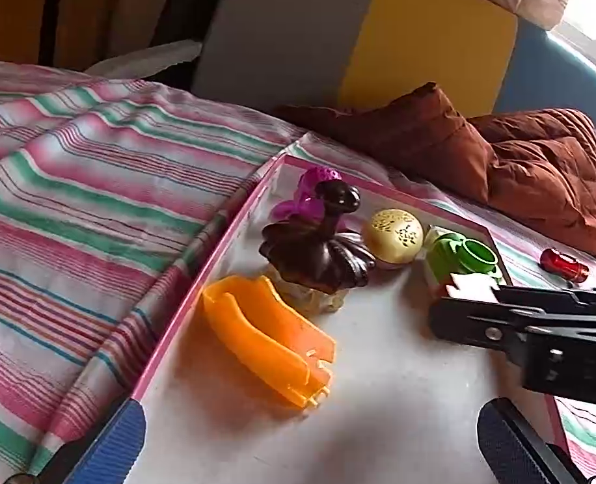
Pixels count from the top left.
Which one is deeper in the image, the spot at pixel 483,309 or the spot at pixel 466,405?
The spot at pixel 466,405
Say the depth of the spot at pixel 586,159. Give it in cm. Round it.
54 cm
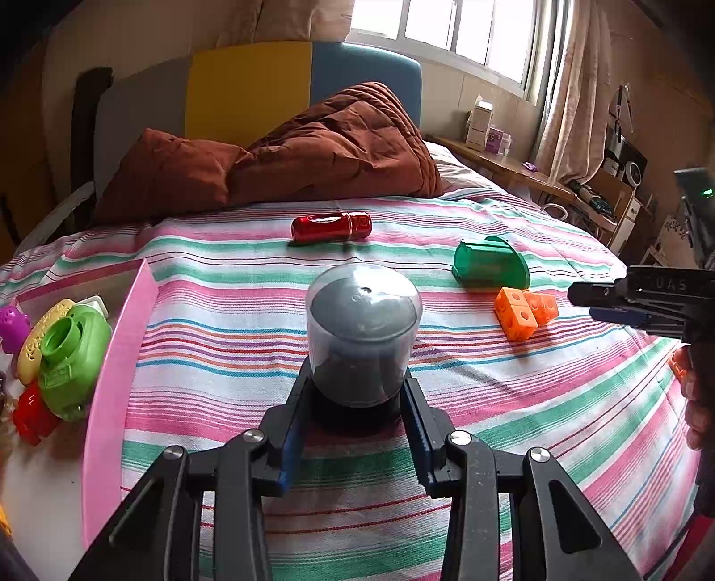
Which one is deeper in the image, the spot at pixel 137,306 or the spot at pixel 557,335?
The spot at pixel 557,335
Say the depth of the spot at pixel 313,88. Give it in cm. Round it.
60 cm
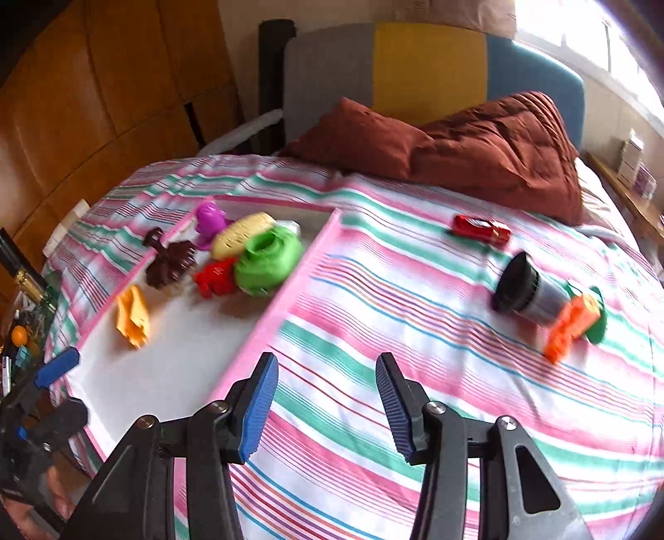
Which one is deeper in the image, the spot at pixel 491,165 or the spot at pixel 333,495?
The spot at pixel 491,165
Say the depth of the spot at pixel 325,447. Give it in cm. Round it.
14 cm
